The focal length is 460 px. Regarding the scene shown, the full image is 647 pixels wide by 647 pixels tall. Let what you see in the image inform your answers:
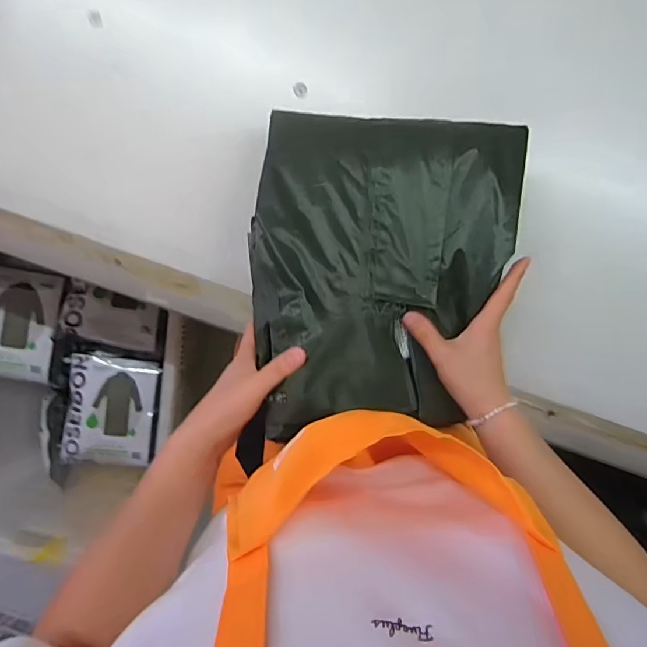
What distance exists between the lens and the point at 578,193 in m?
0.907

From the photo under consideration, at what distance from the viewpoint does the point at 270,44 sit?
0.552 metres

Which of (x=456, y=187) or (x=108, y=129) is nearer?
(x=456, y=187)

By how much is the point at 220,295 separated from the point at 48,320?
744 millimetres

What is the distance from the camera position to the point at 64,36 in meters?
0.509

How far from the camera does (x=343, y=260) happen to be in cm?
40.9

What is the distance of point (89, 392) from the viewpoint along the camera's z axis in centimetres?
109.5

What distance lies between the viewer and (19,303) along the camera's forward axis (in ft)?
3.407

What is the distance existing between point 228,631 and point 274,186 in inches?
13.53

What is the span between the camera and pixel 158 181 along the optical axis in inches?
20.93

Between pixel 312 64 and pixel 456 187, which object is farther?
pixel 312 64

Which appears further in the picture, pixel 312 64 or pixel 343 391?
pixel 312 64

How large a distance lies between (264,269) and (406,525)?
0.800ft

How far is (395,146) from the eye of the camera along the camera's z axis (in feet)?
1.387

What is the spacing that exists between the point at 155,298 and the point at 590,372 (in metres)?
0.997

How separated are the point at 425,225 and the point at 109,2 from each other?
0.429 metres

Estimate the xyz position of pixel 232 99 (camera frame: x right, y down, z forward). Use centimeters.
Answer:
(-10.8, -26.6, 54.5)

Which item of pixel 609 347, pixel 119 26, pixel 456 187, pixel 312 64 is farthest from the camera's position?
pixel 609 347

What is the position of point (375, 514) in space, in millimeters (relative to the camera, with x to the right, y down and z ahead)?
(32, 118, 283)

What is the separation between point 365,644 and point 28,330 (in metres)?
1.104

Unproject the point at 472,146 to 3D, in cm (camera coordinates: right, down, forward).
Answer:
(13.7, -16.3, 42.3)

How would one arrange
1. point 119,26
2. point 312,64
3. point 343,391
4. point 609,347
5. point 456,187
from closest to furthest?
point 343,391, point 456,187, point 119,26, point 312,64, point 609,347

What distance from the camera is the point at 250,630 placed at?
19.8 cm
